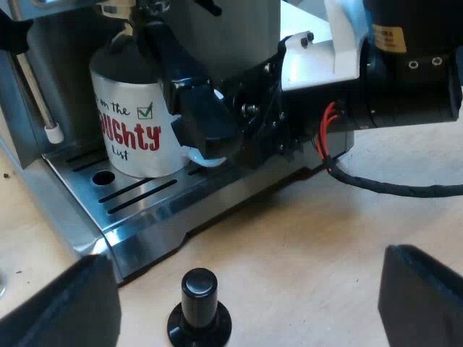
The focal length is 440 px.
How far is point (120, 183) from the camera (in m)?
0.376
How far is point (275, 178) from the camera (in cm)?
43.5
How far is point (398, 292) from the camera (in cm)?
10.7
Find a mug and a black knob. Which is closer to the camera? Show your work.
Mug: at (143, 148), depth ≈ 35.9 cm
Black knob: at (200, 321), depth ≈ 31.2 cm
Depths: 31.2 < 35.9
Answer: black knob
